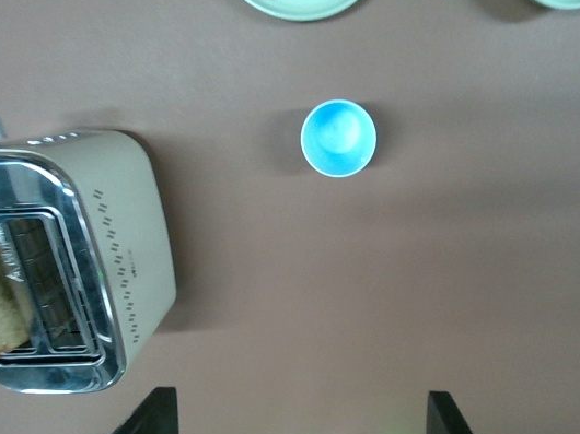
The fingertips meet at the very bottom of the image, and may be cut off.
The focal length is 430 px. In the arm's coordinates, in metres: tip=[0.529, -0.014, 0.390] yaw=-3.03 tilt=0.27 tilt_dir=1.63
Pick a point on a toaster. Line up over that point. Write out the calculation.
Toaster: at (69, 210)
Spot straight below the gripper: (325, 193)
Gap right in the picture ≈ -0.215 m
Gap up in the picture ≈ 0.028 m, after correcting for the viewing angle (in raw pixels, the point is below the landing spot)
Picture right, in the arm's axes = (cos(yaw), sin(yaw)) = (cos(-3.03), sin(-3.03)) = (-0.994, -0.111)
Picture up, in the arm's axes = (-sin(yaw), cos(yaw)) = (0.111, -0.994)
Move = gap right × picture right + gap up × picture up = -0.215 × (-0.994, -0.111) + 0.028 × (0.111, -0.994) = (0.217, -0.004) m
Target = tip + move = (0.529, -0.014) + (0.217, -0.004) = (0.746, -0.018) m
Distance to move = √(0.217² + (-0.004)²) = 0.217 m
Lined up to begin with (within 0.02 m)? 0.217 ≥ 0.02, so no
